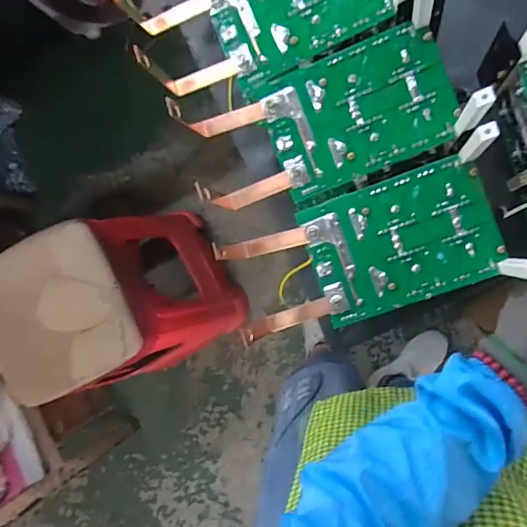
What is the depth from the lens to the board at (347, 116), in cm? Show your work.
Edges: (198, 189), (447, 74)
Physical size parallel to the image plane ~ 24.5 cm
Size in the image = sqrt((447 - 198)**2 + (189 - 74)**2) = 274 px
Focal length ~ 450 px
Depth = focal length * physical size / size in the image = 450 * 24.5 / 274 = 40.2 cm
